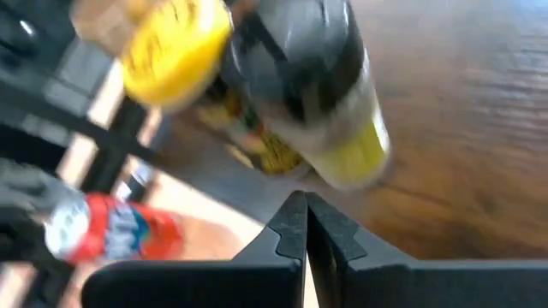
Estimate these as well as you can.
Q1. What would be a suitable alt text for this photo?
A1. A blurry wrist-camera view of a dark gripper near several containers on and around a brown wooden surface.

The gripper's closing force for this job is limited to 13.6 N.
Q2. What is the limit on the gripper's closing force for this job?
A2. 13.6 N

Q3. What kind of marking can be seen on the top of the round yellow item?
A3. Dark printed markings

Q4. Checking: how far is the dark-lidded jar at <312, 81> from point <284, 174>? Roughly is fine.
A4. Best guess: 98 millimeters.

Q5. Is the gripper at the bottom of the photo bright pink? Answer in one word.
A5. No

